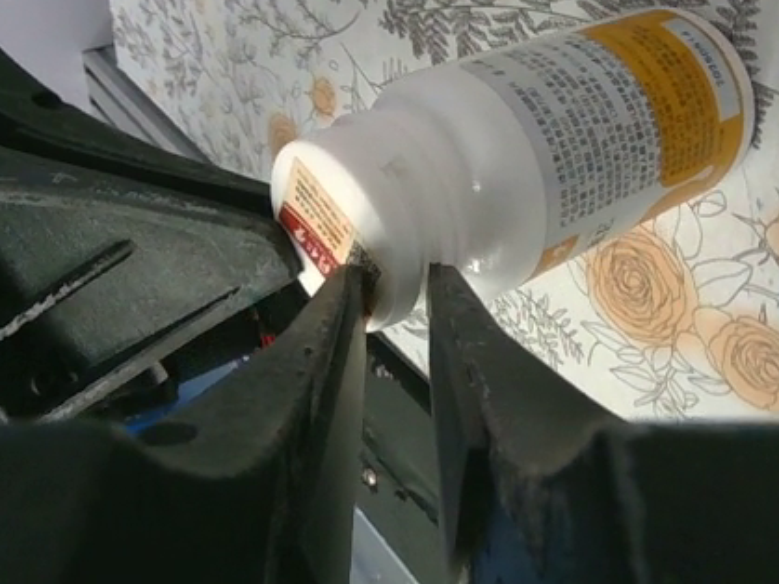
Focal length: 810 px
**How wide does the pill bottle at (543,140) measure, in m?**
0.045

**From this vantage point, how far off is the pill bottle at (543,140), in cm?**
15.4

